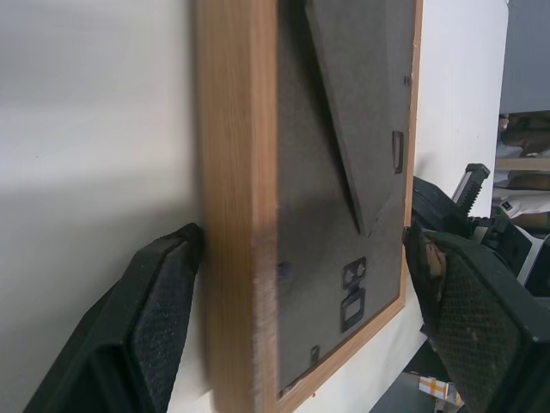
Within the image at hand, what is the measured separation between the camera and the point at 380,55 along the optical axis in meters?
0.12

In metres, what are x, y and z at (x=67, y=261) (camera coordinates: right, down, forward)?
(-0.048, 0.013, 0.077)

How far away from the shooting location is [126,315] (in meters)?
0.06

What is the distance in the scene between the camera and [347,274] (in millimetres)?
134

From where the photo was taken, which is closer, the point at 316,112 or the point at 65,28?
the point at 65,28

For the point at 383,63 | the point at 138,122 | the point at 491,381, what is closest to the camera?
the point at 491,381

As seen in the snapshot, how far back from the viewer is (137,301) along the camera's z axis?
64 millimetres

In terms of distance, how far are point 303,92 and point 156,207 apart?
5.2cm

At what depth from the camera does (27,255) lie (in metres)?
0.07

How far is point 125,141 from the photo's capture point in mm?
84

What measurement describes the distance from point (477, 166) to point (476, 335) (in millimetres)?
195

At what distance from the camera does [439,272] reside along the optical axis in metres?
0.08

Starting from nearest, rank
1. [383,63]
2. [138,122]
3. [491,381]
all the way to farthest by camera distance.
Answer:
[491,381], [138,122], [383,63]

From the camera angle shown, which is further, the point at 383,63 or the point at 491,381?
the point at 383,63

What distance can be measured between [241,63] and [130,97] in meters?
0.03

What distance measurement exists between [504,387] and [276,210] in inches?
2.37

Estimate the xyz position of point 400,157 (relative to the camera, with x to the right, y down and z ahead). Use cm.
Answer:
(6.0, -2.4, 16.1)

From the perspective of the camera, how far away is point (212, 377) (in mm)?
102

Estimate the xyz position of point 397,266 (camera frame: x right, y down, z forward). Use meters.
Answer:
(0.064, 0.031, 0.176)

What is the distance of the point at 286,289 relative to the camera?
9.8 centimetres

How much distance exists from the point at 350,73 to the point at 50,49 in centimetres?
7.8

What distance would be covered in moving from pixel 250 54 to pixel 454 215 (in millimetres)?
186

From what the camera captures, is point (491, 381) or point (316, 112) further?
point (316, 112)
